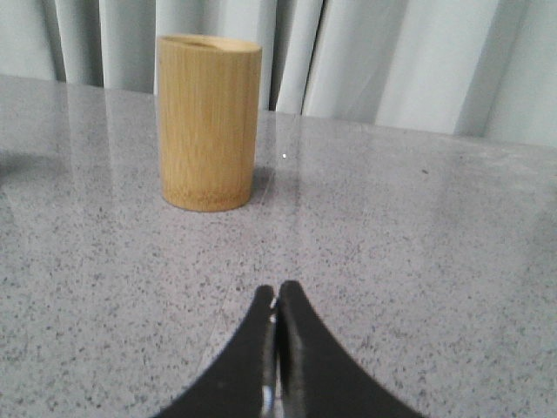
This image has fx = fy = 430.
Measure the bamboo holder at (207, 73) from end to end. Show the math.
Actual span ≈ 14.6 cm
Endpoints: (209, 37), (209, 211)
Span in pixels = 211 - 37 = 174 px
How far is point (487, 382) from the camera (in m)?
0.22
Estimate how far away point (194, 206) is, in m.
0.34
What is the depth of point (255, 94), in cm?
32.8
